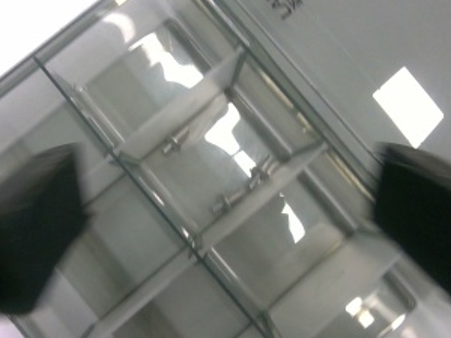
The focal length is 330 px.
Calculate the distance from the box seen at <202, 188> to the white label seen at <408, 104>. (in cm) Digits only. 11.3
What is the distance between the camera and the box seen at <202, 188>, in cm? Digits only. 16.1
